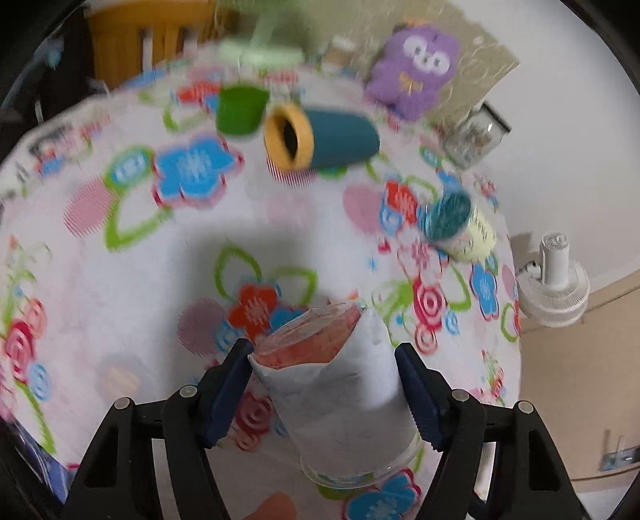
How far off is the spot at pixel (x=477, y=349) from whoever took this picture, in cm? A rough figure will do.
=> Maybe 24 centimetres.
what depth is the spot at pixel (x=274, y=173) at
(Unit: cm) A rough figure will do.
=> The camera is 21 centimetres from the spot at pixel (x=274, y=173).
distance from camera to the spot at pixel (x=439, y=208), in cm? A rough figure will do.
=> Looks like 26 centimetres.
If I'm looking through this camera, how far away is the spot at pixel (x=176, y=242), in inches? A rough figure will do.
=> 6 inches.
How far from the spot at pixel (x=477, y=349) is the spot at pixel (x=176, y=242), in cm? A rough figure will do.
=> Looks like 32 centimetres.
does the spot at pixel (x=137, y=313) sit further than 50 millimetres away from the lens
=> Yes
